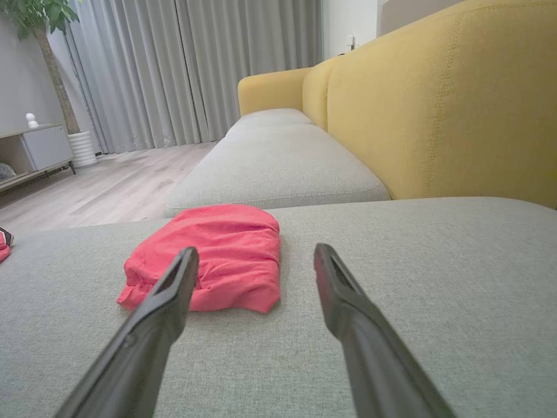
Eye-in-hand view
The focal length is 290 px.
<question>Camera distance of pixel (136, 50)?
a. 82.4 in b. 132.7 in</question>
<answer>b. 132.7 in</answer>
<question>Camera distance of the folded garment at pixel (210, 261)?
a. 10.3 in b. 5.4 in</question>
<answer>a. 10.3 in</answer>
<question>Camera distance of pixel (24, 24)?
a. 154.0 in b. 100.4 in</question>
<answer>b. 100.4 in</answer>
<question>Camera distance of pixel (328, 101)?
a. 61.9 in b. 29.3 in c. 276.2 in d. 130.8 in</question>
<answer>a. 61.9 in</answer>
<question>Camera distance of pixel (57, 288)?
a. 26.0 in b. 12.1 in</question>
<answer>b. 12.1 in</answer>
